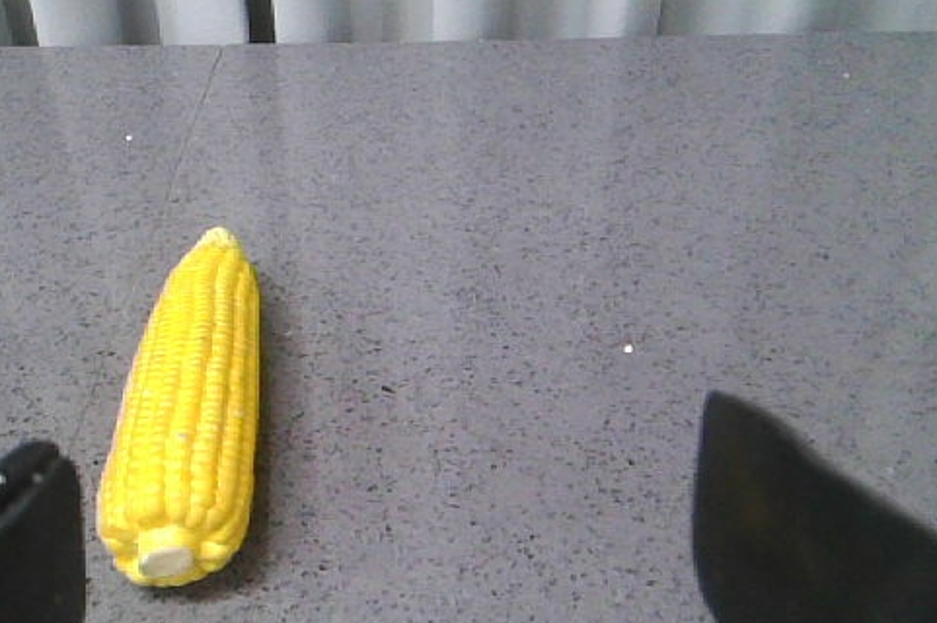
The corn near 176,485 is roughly 1.9 in across.
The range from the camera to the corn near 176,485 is 11.7 in.
